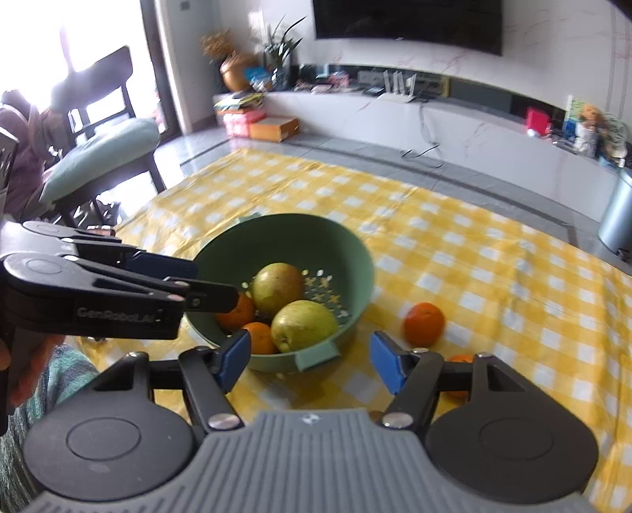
Operator: Figure out whether the spot at x=314, y=209 or the spot at x=75, y=210 is nearer the camera.
Robot: the spot at x=314, y=209
Operator: Figure out whether the spot at x=150, y=49 or the spot at x=377, y=110 is nearer the camera.
Robot: the spot at x=377, y=110
Operator: Figure out whether the spot at x=436, y=29 or the spot at x=314, y=144 is nearer the camera.
Robot: the spot at x=436, y=29
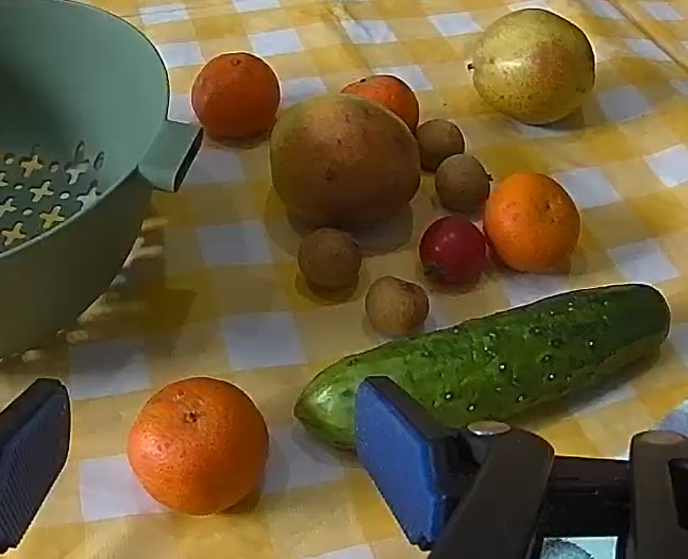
Operator: Figure out whether the spot at x=203, y=492 or the spot at x=277, y=312 is nearer the camera.
Robot: the spot at x=203, y=492
Operator: Figure out whether the spot at x=197, y=353 or the spot at x=630, y=67 is nearer the camera.
Robot: the spot at x=197, y=353
Operator: Figure out whether the spot at x=329, y=409 or the spot at x=544, y=23 is nearer the camera.
Robot: the spot at x=329, y=409
